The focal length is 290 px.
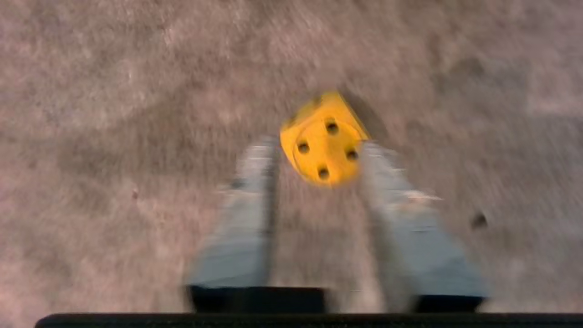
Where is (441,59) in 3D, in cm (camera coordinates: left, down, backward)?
(-10.9, -7.9, -21.4)

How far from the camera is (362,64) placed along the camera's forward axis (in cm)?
21.9

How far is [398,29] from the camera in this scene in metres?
0.209

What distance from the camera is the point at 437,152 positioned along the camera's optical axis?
24.0 cm

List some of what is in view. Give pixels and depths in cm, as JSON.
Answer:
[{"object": "yellow die", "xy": [325, 141], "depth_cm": 19.2}]

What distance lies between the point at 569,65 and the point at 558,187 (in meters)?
0.099

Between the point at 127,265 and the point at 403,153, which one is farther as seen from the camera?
the point at 127,265

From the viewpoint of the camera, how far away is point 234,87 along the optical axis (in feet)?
0.763

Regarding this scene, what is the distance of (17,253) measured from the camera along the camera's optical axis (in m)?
0.316

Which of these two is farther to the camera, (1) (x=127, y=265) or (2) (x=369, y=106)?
(1) (x=127, y=265)

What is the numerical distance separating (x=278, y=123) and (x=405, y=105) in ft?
0.330

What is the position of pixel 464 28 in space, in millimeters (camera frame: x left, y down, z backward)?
(-122, -97, -206)

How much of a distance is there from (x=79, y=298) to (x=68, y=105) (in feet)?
0.750

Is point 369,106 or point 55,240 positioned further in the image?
point 55,240

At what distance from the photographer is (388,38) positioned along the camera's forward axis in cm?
21.2

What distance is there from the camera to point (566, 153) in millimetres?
233

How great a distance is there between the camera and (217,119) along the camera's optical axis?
244mm

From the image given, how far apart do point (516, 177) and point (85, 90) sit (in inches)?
14.47
